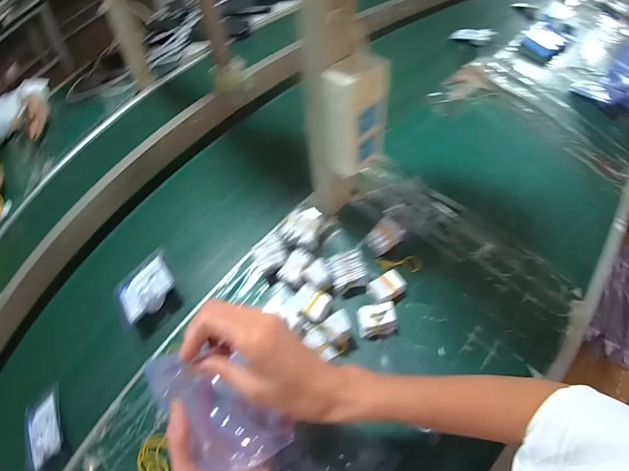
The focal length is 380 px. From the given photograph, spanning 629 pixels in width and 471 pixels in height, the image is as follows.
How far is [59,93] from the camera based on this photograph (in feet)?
2.958

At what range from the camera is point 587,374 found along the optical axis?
3.121 feet

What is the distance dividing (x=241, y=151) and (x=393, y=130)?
251mm

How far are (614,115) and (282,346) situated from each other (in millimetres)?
875

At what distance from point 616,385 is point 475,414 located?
1184mm

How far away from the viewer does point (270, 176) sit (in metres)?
0.606

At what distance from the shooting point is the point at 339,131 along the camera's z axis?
368 millimetres

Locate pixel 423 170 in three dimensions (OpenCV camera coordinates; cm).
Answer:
(16.1, -10.1, 55.2)

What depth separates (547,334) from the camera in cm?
40.0

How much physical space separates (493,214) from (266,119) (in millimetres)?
413

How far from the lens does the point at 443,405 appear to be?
0.874ft

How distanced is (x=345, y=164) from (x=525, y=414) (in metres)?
0.309

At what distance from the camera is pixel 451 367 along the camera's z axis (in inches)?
15.81

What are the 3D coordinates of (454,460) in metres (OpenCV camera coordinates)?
(0.174, 0.294, 0.407)

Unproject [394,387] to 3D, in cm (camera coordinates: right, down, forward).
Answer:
(6.0, 11.9, 27.6)

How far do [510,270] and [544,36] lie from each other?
753 millimetres

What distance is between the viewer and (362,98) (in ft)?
1.069

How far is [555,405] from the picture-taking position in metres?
0.248
